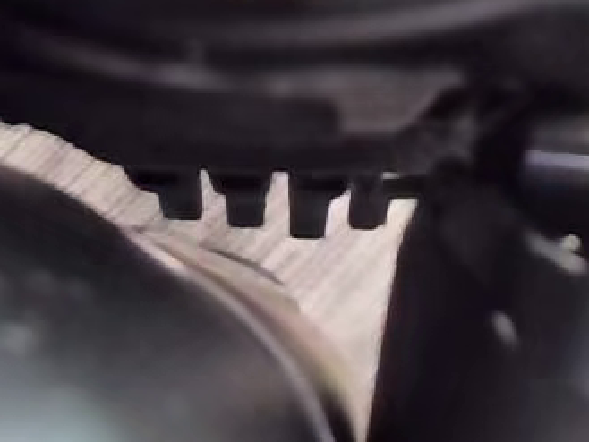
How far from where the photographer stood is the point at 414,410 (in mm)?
58

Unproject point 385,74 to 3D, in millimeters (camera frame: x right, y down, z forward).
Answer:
(9, -14, 52)

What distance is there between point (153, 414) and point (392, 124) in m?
0.039

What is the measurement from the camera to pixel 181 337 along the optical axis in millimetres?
61

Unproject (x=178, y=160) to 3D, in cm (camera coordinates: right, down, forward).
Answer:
(-1.4, -0.7, 6.3)

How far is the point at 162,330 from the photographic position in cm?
6.1

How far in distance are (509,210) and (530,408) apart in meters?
0.018

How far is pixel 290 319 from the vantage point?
0.313ft

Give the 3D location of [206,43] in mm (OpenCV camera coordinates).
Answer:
(-8, -16, 49)

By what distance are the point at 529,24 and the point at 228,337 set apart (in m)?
0.046

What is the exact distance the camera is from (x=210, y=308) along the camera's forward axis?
69 millimetres

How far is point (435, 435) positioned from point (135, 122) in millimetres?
46

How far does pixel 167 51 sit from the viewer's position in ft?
0.164

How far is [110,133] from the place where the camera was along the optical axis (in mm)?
59

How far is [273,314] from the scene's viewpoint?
0.285 feet

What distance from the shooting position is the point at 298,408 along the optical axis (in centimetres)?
6.8

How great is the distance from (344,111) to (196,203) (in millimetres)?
44
